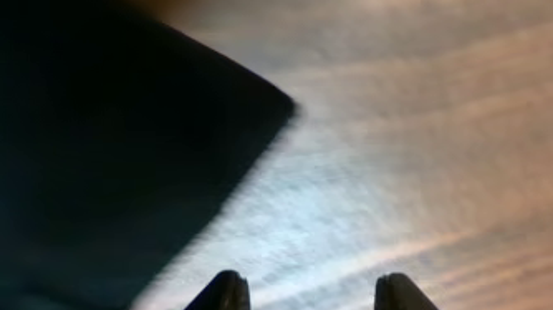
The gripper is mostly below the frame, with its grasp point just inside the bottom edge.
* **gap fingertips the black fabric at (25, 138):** 11.4 cm
